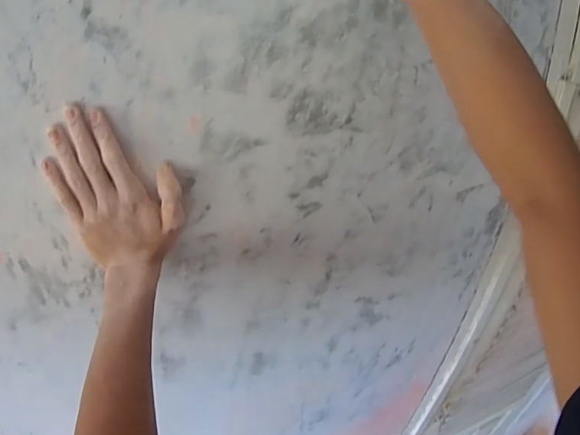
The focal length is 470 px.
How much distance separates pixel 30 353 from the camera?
50.6 cm

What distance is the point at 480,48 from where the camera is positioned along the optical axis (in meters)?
0.298

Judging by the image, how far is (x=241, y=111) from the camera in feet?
1.386

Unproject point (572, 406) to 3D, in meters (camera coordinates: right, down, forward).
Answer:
(0.163, 0.114, 0.217)

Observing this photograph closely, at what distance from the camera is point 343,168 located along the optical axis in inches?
20.00

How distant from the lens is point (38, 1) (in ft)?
0.962

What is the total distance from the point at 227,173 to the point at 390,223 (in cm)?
24.0

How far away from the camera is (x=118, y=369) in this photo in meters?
0.361

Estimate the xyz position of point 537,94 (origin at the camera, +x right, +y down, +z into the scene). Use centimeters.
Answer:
(18.0, -8.2, 29.4)

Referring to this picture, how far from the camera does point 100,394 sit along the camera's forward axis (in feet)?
1.113

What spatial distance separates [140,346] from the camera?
0.390m

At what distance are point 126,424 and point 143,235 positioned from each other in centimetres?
17.7

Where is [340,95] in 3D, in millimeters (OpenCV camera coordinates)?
(52, -121, 454)

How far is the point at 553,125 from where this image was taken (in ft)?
0.944
